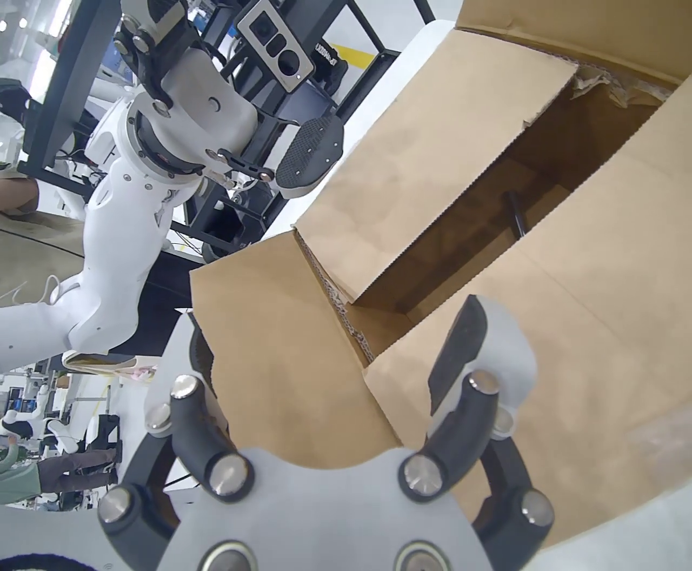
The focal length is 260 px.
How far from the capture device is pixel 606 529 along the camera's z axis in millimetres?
185

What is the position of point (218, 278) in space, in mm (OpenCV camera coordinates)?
(-115, -7, 254)

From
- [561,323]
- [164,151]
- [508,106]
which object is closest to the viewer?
[561,323]

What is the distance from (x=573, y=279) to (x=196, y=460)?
16.2 centimetres

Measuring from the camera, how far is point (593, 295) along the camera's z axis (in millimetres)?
113

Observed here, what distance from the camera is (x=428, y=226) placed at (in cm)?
18.5

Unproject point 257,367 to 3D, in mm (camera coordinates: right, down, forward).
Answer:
(-61, 62, 203)

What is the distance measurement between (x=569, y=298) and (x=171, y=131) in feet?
0.854

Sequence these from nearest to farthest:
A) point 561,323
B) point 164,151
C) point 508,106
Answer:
1. point 561,323
2. point 508,106
3. point 164,151

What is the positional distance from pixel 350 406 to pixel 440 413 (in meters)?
0.112

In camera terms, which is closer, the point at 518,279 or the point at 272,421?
the point at 518,279

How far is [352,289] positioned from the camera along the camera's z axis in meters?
0.221

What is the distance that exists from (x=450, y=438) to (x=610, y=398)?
0.311 ft

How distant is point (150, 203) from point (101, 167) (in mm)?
56

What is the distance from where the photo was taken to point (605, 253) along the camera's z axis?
0.370 ft

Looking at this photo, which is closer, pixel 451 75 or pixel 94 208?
pixel 451 75

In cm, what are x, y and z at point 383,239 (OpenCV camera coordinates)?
(3.6, -3.7, 20.7)

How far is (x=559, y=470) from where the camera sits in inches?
4.26

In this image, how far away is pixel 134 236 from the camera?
0.901 ft

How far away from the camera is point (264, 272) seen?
24.9 centimetres

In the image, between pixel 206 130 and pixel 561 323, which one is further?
pixel 206 130

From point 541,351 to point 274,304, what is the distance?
0.612 ft

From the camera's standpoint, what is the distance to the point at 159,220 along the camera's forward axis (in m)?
0.278
